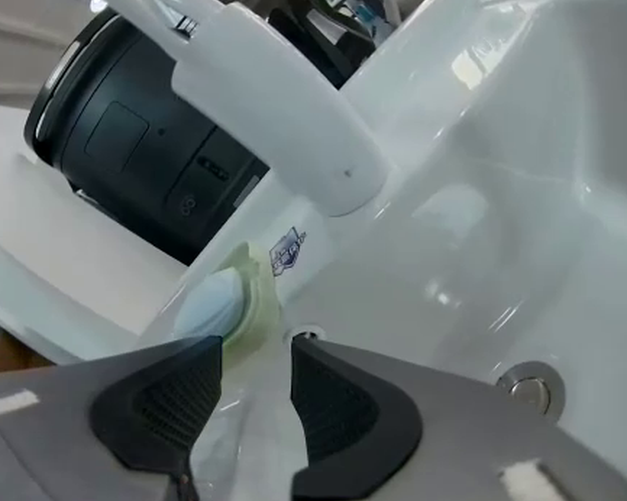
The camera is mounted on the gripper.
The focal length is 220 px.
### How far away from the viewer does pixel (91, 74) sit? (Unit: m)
0.252 metres.

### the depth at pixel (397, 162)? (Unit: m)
0.111 metres.

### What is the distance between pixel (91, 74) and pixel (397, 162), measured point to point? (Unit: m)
0.677 metres.

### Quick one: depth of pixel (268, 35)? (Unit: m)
0.069 metres.

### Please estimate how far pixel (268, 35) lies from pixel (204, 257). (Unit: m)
0.194 metres.

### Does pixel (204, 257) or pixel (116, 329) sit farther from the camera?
Pixel (116, 329).

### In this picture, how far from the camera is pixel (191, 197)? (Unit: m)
0.467 metres.

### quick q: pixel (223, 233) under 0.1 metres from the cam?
No.

